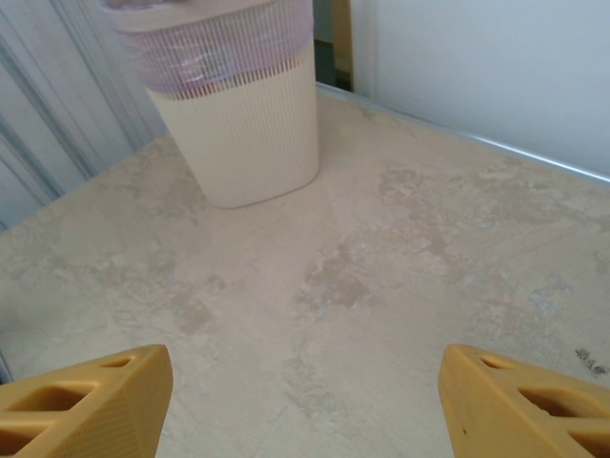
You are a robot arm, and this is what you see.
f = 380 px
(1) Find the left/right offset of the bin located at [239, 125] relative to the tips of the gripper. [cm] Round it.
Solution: About 9 centimeters to the left, I think.
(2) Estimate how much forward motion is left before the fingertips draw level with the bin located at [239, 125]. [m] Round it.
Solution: About 0.43 meters.
